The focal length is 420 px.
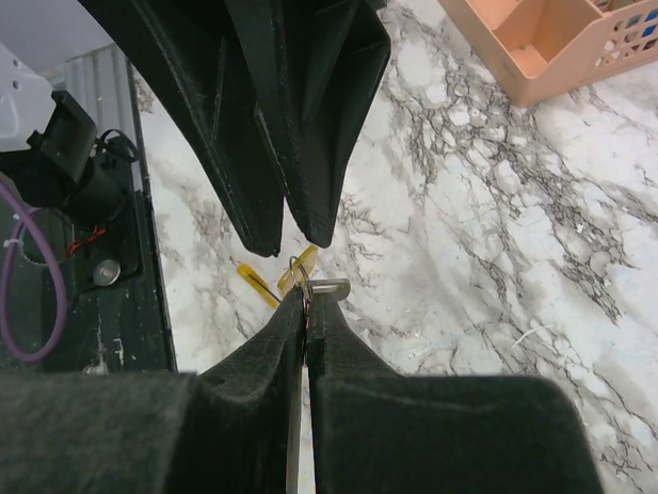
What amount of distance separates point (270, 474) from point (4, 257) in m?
0.544

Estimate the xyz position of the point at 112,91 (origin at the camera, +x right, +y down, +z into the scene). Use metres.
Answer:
(-0.297, -0.214, 0.571)

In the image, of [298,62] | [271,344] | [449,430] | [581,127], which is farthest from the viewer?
[581,127]

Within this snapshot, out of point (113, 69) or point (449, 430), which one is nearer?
point (449, 430)

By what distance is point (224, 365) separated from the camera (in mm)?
83

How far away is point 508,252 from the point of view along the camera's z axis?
0.387 m

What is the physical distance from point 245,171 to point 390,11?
0.518 metres

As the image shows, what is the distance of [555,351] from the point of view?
345 mm

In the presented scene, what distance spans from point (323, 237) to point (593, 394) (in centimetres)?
31.0

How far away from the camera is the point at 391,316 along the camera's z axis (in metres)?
0.379

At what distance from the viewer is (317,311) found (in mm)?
120

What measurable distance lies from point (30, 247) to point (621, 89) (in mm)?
678

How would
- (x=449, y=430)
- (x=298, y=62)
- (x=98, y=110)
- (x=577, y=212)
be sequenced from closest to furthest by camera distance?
(x=449, y=430), (x=298, y=62), (x=577, y=212), (x=98, y=110)

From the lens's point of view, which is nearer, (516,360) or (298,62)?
(298,62)

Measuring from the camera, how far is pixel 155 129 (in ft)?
1.729

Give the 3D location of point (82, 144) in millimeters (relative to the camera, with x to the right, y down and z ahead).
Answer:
(-230, -95, 388)

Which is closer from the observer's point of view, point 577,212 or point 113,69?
point 577,212

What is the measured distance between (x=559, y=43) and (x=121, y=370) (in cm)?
56.0

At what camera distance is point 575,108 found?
445mm

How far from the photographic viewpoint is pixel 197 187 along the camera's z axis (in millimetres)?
476

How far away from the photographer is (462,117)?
46.2 centimetres

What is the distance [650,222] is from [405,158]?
0.234 m

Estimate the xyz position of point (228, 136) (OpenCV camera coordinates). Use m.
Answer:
(-0.032, -0.035, 0.134)
